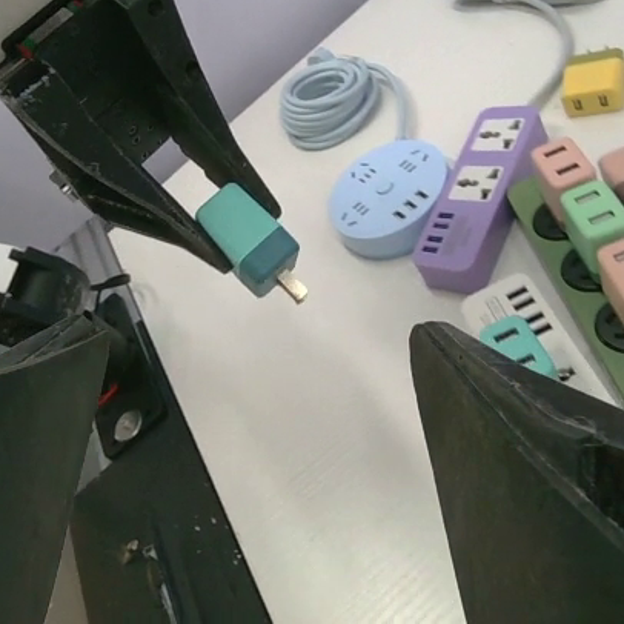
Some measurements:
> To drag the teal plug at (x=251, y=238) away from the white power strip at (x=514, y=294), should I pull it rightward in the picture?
no
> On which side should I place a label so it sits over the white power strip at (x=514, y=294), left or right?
right
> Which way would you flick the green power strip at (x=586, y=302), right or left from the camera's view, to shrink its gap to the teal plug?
left
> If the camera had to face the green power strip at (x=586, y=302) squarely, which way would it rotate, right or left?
right
